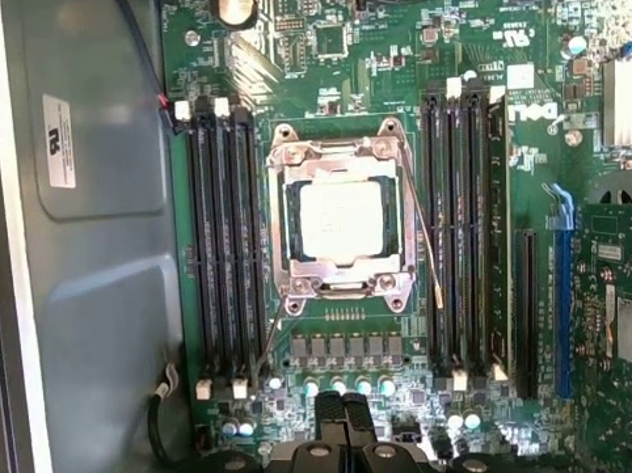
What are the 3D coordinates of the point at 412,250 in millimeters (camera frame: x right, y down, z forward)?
(51, 8, 276)

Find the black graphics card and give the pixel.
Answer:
(630, 295)

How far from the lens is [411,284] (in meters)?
0.277

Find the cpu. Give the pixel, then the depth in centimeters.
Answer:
(342,222), 27.0 centimeters

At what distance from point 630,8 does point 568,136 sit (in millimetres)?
68

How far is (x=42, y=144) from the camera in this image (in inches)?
6.40

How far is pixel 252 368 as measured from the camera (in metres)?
0.280

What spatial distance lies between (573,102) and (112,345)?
0.250 metres

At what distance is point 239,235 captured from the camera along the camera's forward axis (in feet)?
0.915

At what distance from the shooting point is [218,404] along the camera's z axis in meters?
0.288

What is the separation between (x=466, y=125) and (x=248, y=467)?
21.7 centimetres

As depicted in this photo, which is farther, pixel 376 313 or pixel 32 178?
pixel 376 313

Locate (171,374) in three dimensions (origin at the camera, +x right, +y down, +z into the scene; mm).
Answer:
(-77, 73, 268)

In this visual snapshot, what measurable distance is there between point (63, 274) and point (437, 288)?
0.181 m

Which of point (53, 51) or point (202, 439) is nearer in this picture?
point (53, 51)

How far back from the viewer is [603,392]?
0.232 m

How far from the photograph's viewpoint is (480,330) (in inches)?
10.74

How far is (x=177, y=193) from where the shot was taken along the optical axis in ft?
0.921
